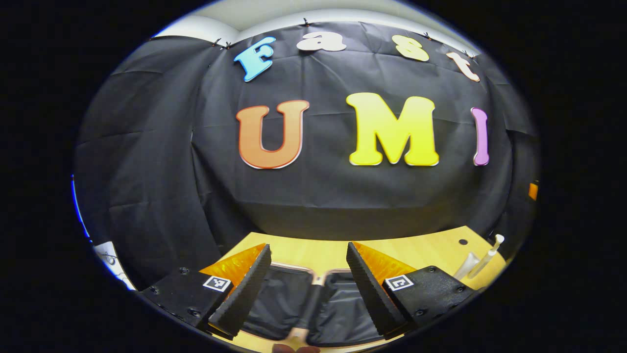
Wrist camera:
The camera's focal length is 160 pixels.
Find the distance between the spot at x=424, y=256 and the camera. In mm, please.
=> About 362 millimetres
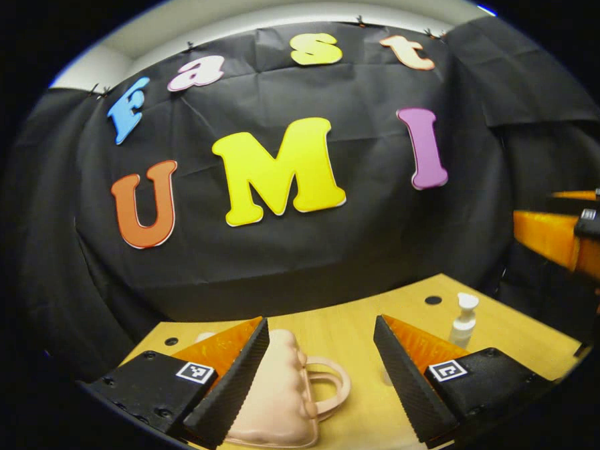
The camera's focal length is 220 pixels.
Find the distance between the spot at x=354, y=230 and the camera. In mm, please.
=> About 569 millimetres
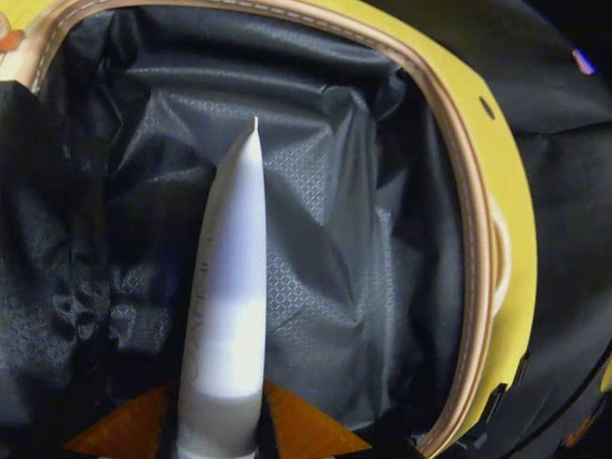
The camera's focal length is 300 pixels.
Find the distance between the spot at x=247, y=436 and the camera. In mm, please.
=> About 82 millimetres
